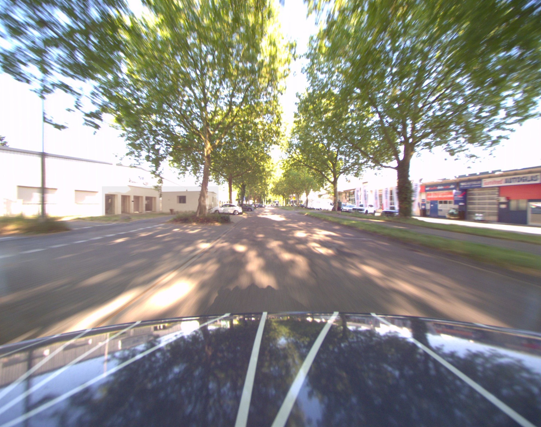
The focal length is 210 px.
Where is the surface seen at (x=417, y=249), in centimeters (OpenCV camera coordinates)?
(534, 130, 791)

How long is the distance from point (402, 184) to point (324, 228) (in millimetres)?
6399

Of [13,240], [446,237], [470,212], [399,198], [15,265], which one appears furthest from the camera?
[470,212]

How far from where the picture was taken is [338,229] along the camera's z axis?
51.2 ft

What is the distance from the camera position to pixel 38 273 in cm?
468

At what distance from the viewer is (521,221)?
20914 millimetres

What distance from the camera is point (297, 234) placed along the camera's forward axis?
521 inches

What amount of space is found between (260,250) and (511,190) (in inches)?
1103

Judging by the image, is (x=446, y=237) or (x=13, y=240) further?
(x=446, y=237)

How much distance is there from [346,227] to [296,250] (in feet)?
25.3

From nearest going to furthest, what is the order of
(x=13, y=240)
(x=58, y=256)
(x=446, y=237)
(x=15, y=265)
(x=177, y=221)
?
(x=15, y=265), (x=58, y=256), (x=13, y=240), (x=446, y=237), (x=177, y=221)

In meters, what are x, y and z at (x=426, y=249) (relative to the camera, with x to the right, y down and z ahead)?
(5.58, 1.28, 7.77)

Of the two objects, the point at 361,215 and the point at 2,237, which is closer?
the point at 2,237

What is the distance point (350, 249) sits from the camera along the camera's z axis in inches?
352

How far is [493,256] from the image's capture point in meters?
6.76

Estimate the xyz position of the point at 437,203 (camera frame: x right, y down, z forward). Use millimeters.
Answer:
(23876, -1437, 30818)

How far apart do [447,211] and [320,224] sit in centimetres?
2108

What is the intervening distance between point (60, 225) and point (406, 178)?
20460mm

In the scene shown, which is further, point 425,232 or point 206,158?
point 206,158

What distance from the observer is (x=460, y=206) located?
88.0ft

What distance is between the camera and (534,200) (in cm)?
1991

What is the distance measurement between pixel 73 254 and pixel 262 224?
432 inches

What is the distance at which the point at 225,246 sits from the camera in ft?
27.9
